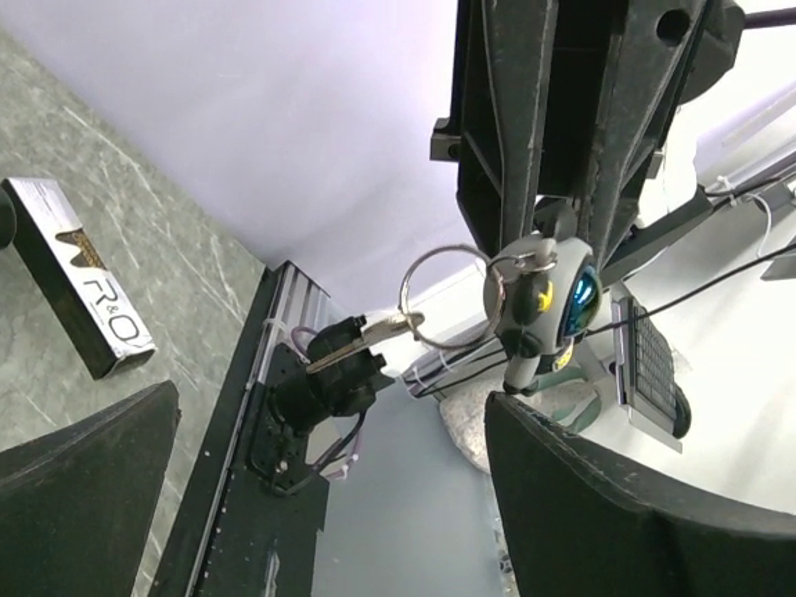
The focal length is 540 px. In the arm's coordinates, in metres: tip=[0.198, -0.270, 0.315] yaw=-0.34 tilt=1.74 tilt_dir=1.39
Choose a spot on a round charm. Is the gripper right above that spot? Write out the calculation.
Round charm: at (540, 298)
Going straight down, the gripper lands at: (329, 400)
Offset right in the picture: about -0.004 m
Offset up in the picture: about -0.022 m (as if seen from straight overhead; perspective puts the point's pixel above the landing spot)
Picture right, in the arm's axes = (cos(yaw), sin(yaw)) = (cos(-0.34), sin(-0.34)) = (0.943, -0.333)
Picture up, in the arm's axes = (-sin(yaw), cos(yaw)) = (0.333, 0.943)
Move = offset right * picture right + offset up * picture up = -0.004 * (0.943, -0.333) + (-0.022) * (0.333, 0.943) = (-0.011, -0.019) m
New position = tip + move = (0.198, -0.270) + (-0.011, -0.019) = (0.187, -0.289) m
Distance to move = sqrt((-0.011)^2 + (-0.019)^2) = 0.022 m
Lined up (within 0.02 m)? 0.022 >= 0.02, so no
